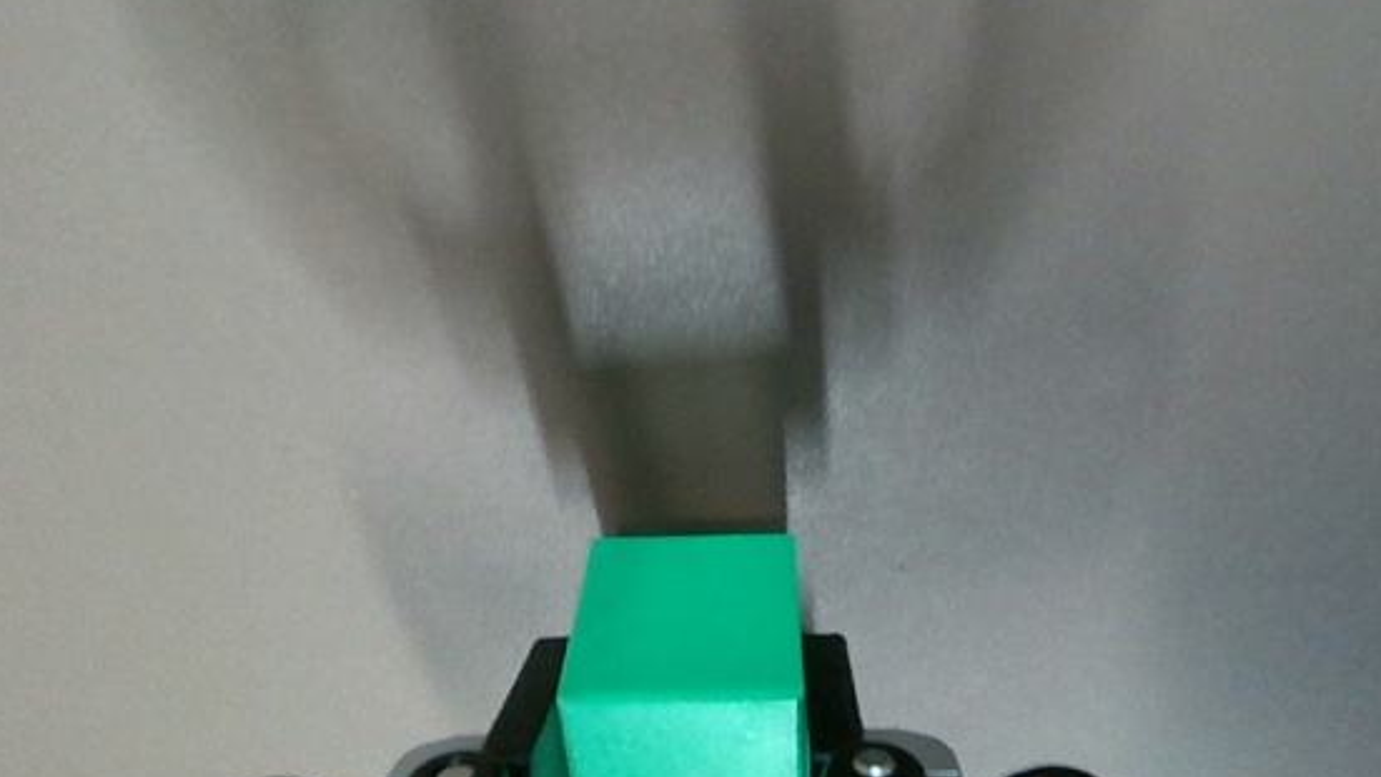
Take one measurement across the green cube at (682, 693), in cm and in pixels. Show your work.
Actual size: about 3.4 cm
Edges: (559, 697), (802, 691)
Size in the image = sqrt((802 - 559)^2 + (697 - 691)^2) = 243 px
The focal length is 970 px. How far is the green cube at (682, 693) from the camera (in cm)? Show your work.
Distance from the camera = focal length * actual size / size in the image = 970 * 3.4 / 243 = 13.6 cm
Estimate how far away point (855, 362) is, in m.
0.168
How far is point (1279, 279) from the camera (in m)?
0.165
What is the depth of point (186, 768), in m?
0.212
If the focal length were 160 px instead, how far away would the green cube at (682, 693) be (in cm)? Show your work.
Distance from the camera = focal length * actual size / size in the image = 160 * 3.4 / 243 = 2.2 cm
